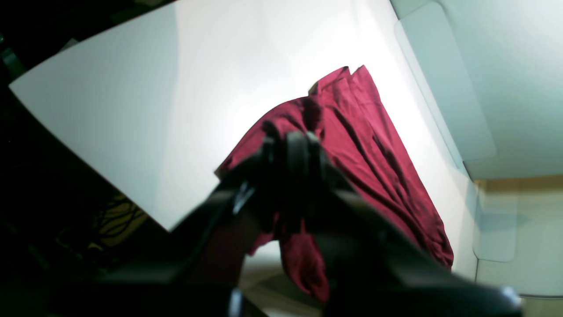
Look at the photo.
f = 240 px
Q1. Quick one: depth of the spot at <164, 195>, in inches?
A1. Looks like 10.6 in.

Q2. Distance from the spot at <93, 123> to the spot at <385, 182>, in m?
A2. It's about 0.525 m.

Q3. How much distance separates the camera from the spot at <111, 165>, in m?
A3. Somewhere near 0.244 m.

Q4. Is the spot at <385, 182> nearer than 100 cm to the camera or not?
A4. Yes

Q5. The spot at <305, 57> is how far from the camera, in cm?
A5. Estimated at 43.9 cm.

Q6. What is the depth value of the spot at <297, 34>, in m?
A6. Somewhere near 0.436 m.

